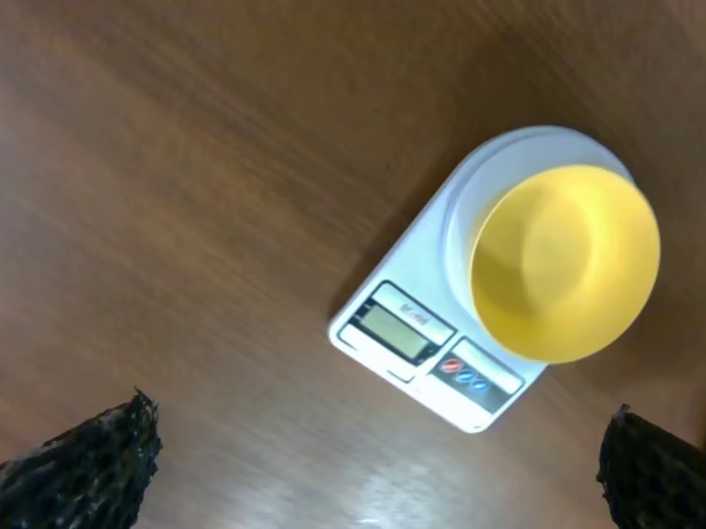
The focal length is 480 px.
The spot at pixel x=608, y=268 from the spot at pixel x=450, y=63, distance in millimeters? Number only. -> 171
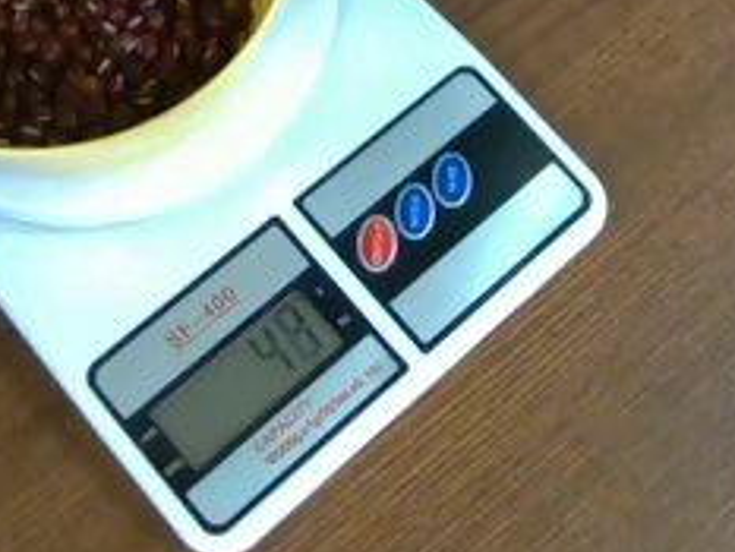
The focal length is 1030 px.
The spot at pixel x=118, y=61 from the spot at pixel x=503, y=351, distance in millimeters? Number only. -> 136
